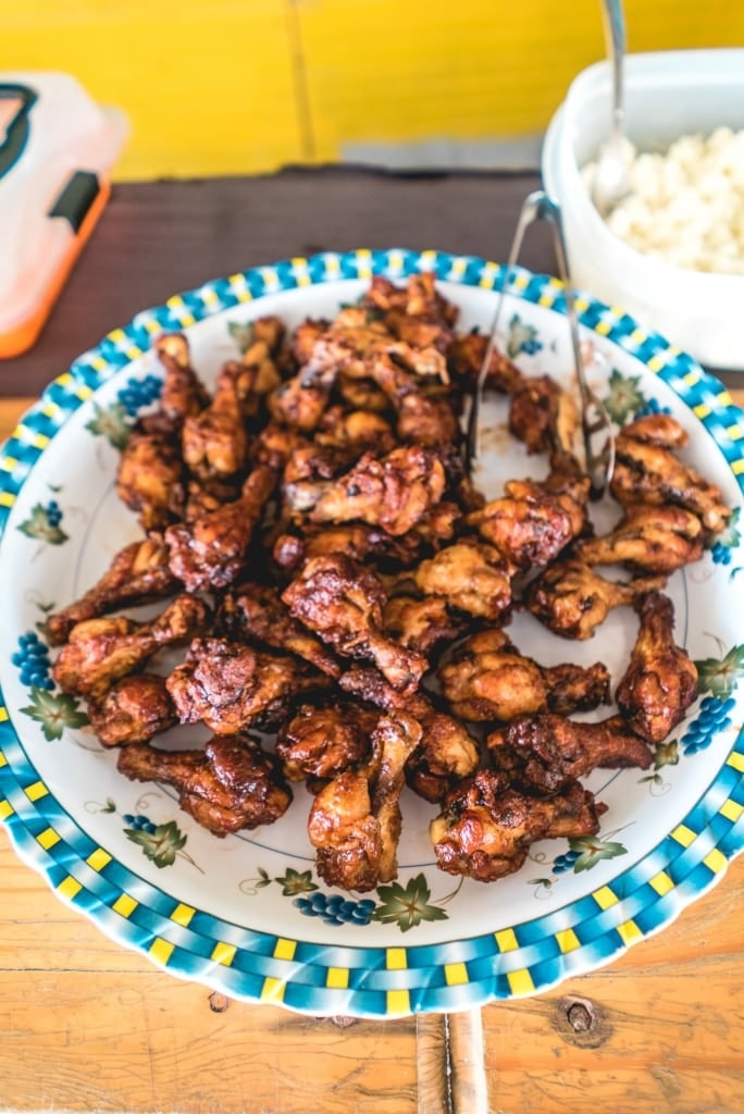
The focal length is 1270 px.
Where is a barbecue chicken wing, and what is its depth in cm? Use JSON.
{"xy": [363, 813], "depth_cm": 54.9}
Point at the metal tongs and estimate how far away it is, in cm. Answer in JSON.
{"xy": [587, 397], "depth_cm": 69.9}
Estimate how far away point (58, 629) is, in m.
0.63
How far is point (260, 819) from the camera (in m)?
0.58
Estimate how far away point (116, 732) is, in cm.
59.6
